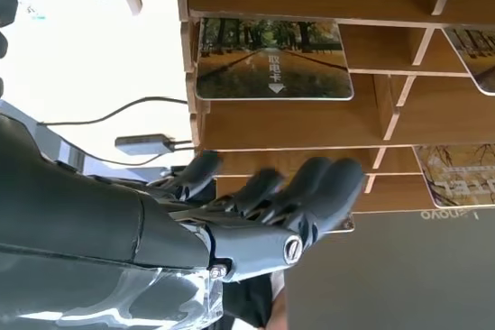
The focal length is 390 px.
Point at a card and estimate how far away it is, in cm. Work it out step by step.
Location: (266, 59)
Endpoints: (197, 59), (344, 59)
Apparent size = 344 − 197 = 147 px
Real size ≈ 5.2 cm
Depth = focal length × real size ÷ apparent size = 390 × 5.2 ÷ 147 = 13.8 cm
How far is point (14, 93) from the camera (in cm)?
36.8
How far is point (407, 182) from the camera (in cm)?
24.6
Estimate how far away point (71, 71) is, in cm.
33.7
